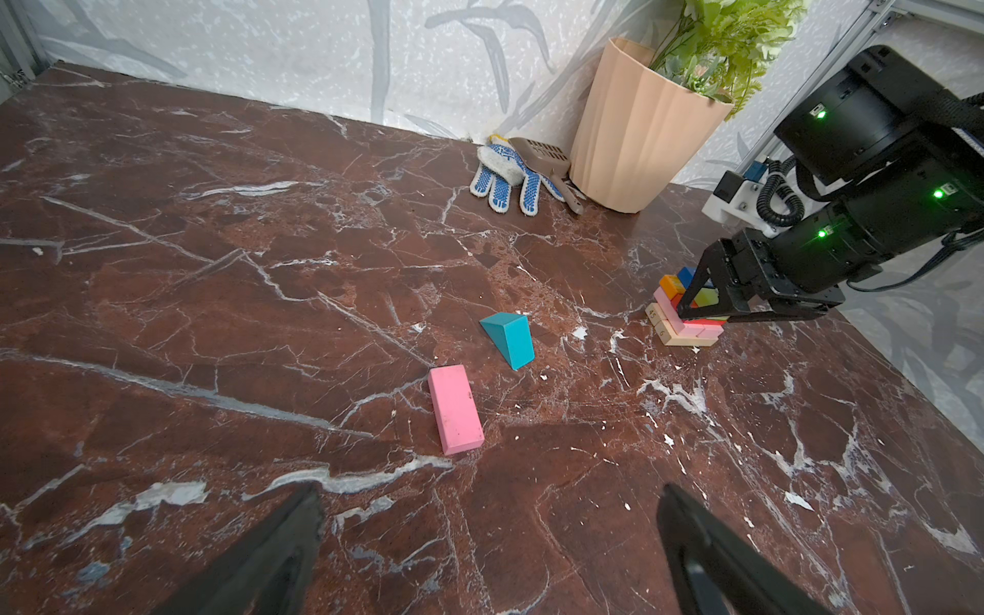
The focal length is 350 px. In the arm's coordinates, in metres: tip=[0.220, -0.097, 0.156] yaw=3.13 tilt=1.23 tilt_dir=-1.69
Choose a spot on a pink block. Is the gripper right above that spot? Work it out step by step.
Pink block: at (459, 426)
Where the gripper would land: (407, 584)
Offset right in the picture ≈ 0.022 m
Offset up in the picture ≈ 0.086 m
Picture right, in the arm's axes = (cos(yaw), sin(yaw)) = (cos(3.13), sin(3.13)) = (-1.000, 0.012)
Picture up, in the arm's axes = (-sin(yaw), cos(yaw)) = (-0.012, -1.000)
Move = offset right × picture right + offset up × picture up = 0.022 × (-1.000, 0.012) + 0.086 × (-0.012, -1.000) = (-0.023, -0.086) m
Target = tip + move = (0.220, -0.097) + (-0.023, -0.086) = (0.197, -0.183) m
Length of the move = √((-0.023)² + (-0.086)²) = 0.089 m
Lined up (within 0.02 m)? 0.089 ≥ 0.02, so no
